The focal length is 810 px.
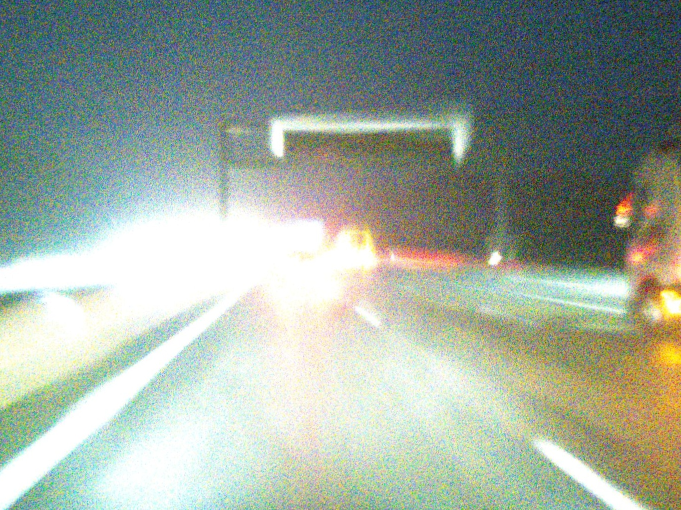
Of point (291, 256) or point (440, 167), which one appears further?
point (440, 167)

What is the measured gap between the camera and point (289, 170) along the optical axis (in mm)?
54344

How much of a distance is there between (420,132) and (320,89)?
23.7 ft

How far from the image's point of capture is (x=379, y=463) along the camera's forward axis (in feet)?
19.5

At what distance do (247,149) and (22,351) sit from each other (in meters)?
46.0

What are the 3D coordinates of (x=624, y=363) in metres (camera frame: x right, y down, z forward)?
(4.02, 1.46, 11.64)

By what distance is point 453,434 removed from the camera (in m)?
6.83

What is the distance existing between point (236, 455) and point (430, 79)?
50281mm

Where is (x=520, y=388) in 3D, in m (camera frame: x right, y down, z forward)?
(1.98, 1.41, 9.06)

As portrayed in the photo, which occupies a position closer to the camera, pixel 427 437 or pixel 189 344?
pixel 427 437

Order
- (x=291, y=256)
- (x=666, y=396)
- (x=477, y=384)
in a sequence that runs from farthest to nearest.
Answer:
(x=291, y=256)
(x=477, y=384)
(x=666, y=396)

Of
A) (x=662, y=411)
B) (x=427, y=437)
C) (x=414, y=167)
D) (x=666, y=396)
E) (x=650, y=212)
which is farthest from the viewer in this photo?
(x=414, y=167)

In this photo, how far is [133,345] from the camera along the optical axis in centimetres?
1285

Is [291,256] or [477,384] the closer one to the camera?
[477,384]

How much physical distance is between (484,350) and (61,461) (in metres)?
7.99

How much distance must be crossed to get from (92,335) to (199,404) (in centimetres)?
438

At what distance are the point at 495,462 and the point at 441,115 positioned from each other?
164 ft

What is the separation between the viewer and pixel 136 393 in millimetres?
8654

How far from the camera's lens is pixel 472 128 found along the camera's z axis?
5466cm

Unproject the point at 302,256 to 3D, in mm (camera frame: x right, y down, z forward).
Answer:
(-1417, 38, 30162)

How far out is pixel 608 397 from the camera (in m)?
8.87

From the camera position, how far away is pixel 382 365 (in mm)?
11003

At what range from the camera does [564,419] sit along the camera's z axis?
301 inches
